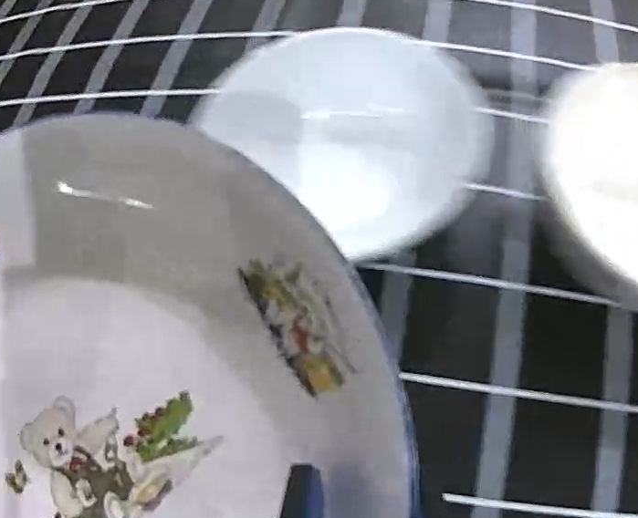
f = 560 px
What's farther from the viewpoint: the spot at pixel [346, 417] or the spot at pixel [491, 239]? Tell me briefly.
The spot at pixel [491, 239], I'd say.
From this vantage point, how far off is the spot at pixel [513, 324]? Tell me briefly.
Roughly 198 mm.
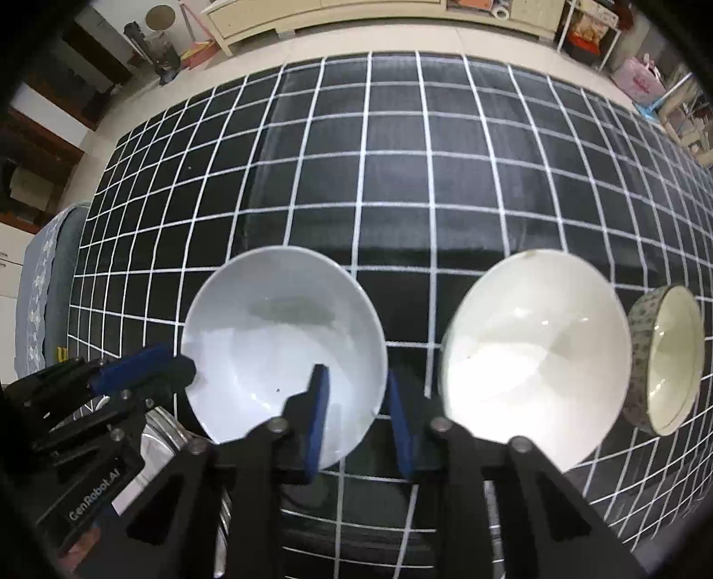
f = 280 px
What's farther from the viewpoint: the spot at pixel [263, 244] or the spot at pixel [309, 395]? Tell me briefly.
The spot at pixel [263, 244], I'd say.
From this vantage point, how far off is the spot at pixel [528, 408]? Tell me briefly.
Roughly 137 mm.
